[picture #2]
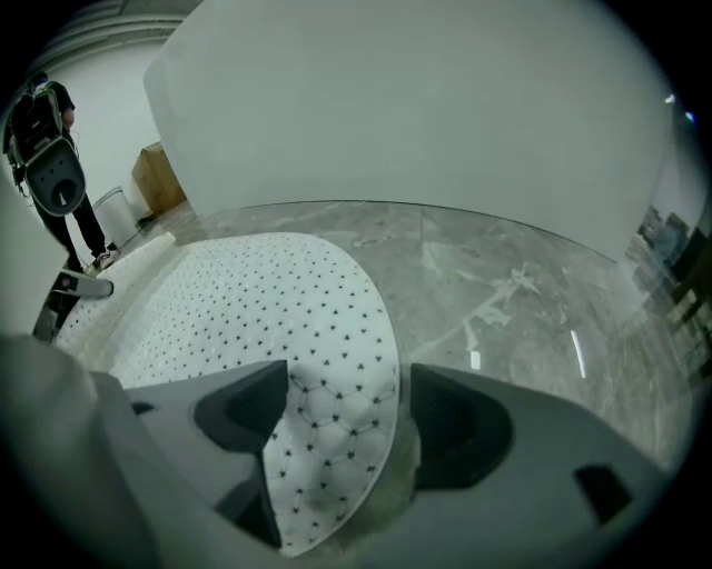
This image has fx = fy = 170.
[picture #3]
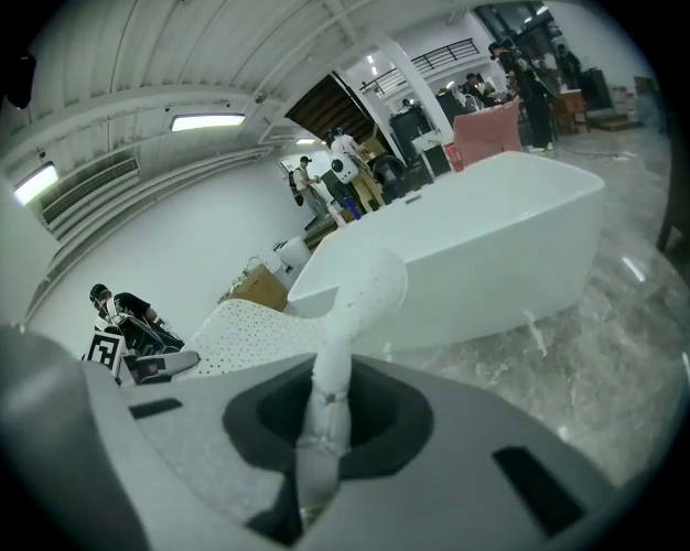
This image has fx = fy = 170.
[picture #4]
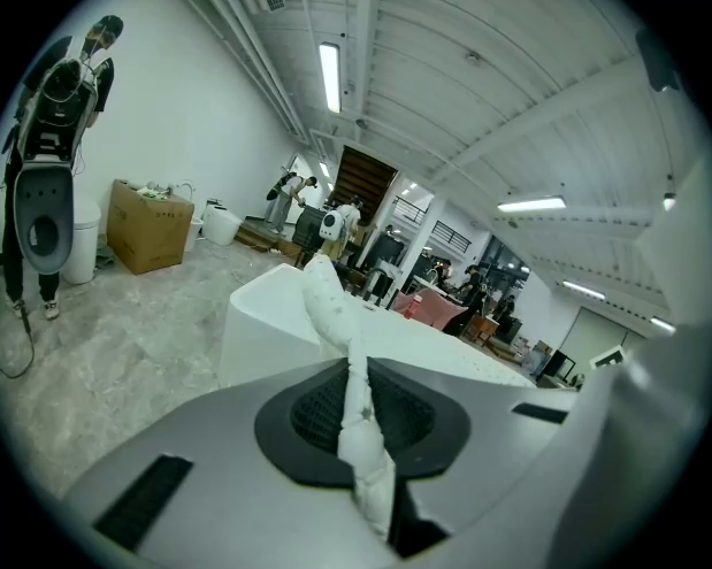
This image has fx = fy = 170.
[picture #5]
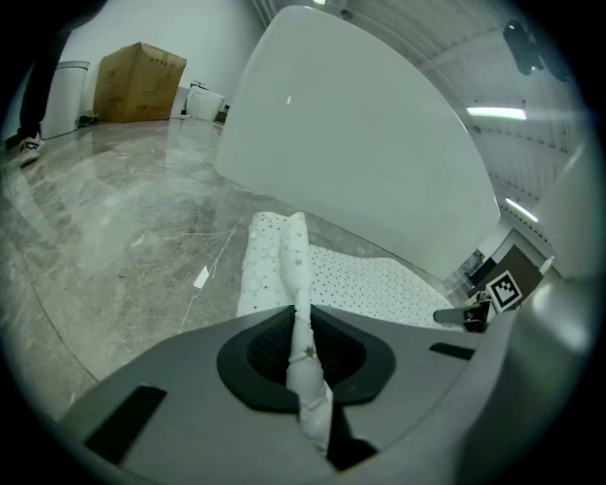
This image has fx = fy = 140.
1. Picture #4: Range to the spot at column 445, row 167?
Close to 2474 mm.
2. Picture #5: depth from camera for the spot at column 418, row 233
The depth is 488 mm.
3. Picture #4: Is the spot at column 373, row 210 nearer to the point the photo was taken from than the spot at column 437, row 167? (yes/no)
no
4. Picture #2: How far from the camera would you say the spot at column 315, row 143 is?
Approximately 241 mm.
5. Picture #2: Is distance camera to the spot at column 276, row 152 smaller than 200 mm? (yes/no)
no
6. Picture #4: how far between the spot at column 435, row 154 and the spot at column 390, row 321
Approximately 2553 mm.
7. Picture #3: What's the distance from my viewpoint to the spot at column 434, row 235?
The depth is 509 mm.
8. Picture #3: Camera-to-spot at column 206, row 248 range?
It's about 2117 mm away.
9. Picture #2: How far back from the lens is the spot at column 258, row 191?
341 mm.
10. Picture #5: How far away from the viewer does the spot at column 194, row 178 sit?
Maybe 317 mm.
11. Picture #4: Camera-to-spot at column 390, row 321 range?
Approximately 1217 mm.
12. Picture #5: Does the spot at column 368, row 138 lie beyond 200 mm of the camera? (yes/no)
yes
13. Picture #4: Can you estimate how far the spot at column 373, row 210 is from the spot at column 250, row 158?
It's about 3015 mm.
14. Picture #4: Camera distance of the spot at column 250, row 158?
Maybe 2403 mm.
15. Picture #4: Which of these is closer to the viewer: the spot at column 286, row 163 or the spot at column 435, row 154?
The spot at column 435, row 154 is nearer.
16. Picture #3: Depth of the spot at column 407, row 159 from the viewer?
About 2645 mm from the camera.
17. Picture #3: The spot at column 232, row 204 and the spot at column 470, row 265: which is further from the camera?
That's the spot at column 232, row 204.
